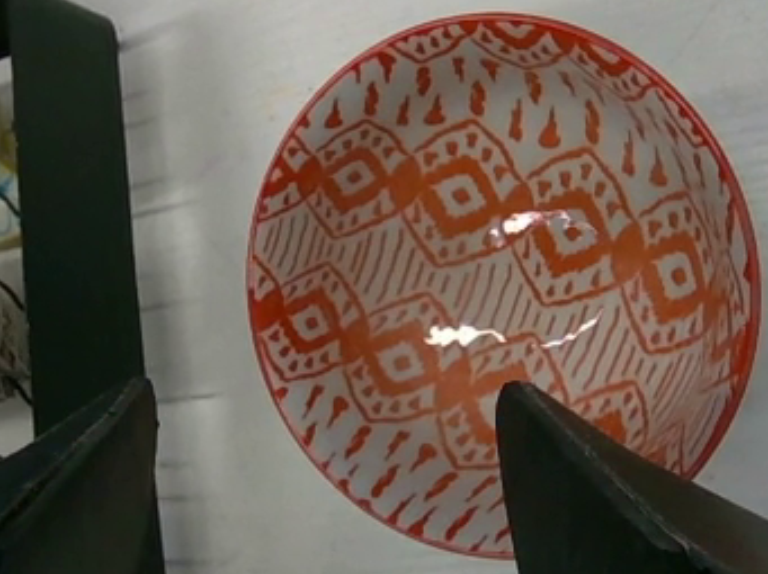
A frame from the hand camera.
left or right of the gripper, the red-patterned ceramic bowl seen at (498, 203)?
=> right
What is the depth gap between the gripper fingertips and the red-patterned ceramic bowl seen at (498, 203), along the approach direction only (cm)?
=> 8.2
